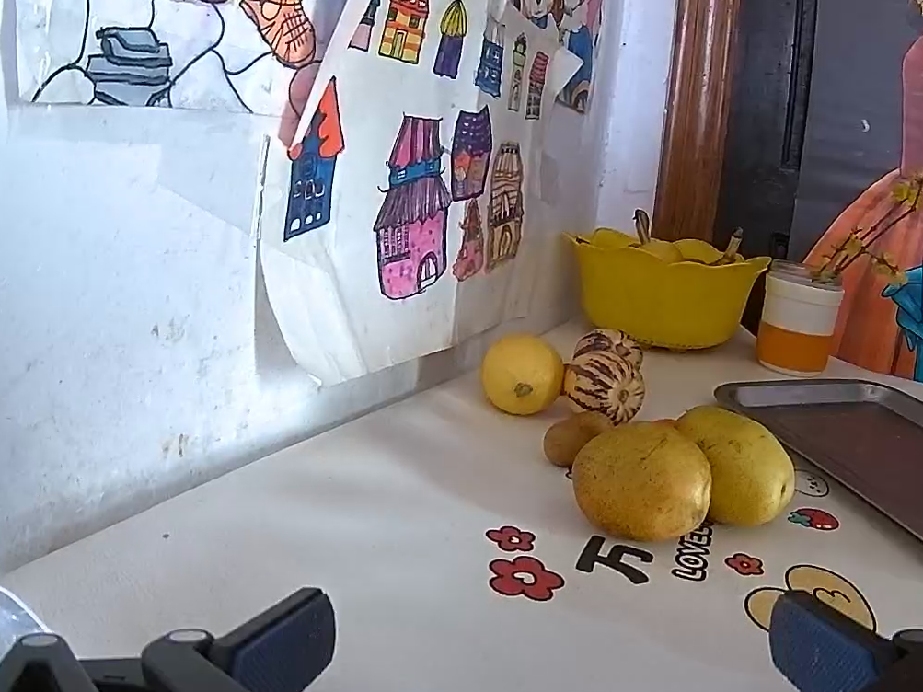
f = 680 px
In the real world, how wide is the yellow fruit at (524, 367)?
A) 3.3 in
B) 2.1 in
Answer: B
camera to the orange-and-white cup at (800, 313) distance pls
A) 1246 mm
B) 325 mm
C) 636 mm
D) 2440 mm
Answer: C
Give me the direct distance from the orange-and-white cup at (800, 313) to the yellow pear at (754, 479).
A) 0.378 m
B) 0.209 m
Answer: A
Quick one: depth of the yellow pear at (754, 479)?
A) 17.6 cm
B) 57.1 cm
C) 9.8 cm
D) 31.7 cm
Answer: D
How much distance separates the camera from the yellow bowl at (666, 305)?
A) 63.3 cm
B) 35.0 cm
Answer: A
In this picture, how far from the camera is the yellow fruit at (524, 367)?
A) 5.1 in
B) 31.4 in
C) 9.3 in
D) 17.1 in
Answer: D
